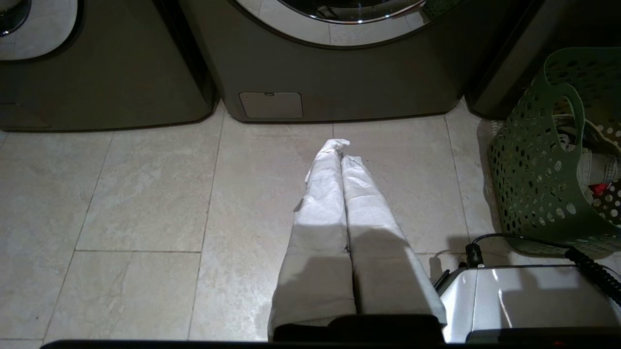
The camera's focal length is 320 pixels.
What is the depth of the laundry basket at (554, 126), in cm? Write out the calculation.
Actual span ≈ 37.1 cm
Edge pixels: (554, 53), (554, 241)
Apparent span = 241 − 53 = 188 px
Depth = focal length × actual span ÷ apparent span = 320 × 37.1 ÷ 188 = 63.1 cm
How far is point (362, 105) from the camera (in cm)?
84.6
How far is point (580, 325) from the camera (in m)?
0.47
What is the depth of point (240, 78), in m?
0.75
